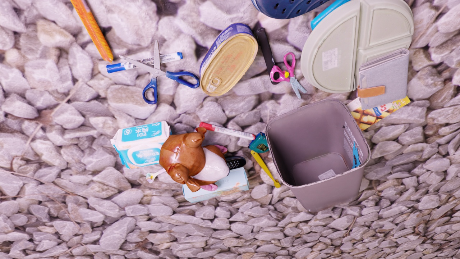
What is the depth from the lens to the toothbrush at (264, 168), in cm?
92.6
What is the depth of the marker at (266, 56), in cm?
66.3
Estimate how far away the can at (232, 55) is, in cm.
63.6
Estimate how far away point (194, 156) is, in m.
0.684
